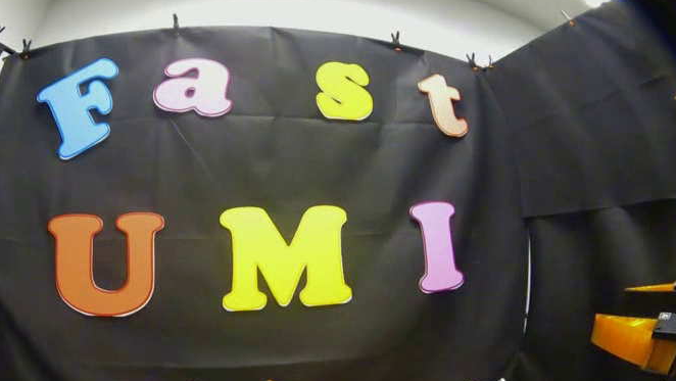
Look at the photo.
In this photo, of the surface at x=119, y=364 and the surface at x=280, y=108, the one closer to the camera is the surface at x=119, y=364.
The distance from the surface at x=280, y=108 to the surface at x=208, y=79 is 21.9 cm.
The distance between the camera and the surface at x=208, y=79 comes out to 80.9 cm.
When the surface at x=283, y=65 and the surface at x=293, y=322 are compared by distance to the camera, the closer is the surface at x=293, y=322.
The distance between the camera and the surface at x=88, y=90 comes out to 69.0 cm.
